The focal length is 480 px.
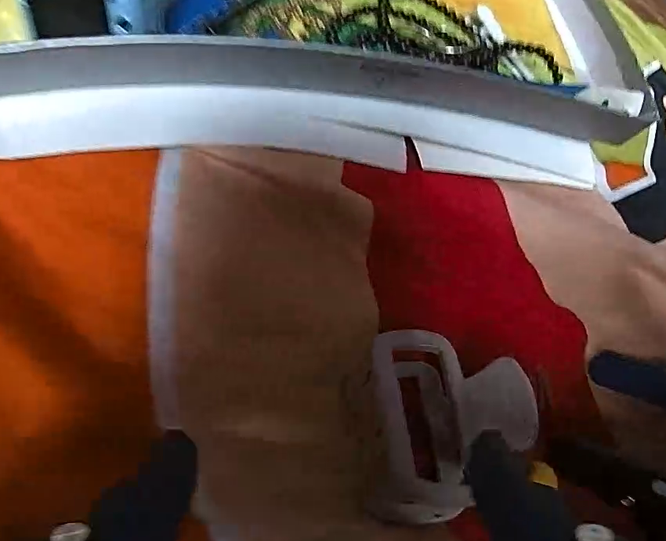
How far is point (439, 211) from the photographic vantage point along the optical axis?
8.39 inches

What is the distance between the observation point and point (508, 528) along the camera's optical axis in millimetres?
82

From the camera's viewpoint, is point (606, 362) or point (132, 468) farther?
point (606, 362)

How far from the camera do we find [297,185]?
0.184m

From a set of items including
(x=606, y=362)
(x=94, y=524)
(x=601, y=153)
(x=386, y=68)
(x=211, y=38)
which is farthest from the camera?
(x=601, y=153)

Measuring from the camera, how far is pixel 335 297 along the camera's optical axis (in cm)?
17.8

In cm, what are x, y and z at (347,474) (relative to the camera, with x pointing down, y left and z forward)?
(6.4, -0.5, 14.2)

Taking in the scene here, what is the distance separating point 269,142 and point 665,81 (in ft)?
1.234

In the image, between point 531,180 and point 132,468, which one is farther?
point 531,180

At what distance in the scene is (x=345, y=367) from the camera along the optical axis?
0.554ft

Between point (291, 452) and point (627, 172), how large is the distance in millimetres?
290

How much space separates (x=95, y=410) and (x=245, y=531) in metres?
0.055

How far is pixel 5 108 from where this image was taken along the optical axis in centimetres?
14.4

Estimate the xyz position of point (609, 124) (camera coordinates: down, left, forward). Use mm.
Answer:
(-79, -144, 213)

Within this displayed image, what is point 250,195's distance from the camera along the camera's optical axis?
17.5 cm

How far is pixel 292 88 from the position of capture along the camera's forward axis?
179 millimetres

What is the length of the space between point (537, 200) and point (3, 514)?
26.2cm

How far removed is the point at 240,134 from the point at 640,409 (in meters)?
0.231

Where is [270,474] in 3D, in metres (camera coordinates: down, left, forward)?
(0.061, 0.019, 0.134)

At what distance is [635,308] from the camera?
0.758ft

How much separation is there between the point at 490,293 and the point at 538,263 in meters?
0.044

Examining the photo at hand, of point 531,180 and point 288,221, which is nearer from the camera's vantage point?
point 288,221

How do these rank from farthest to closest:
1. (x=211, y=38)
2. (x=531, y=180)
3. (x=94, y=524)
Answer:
(x=531, y=180), (x=211, y=38), (x=94, y=524)
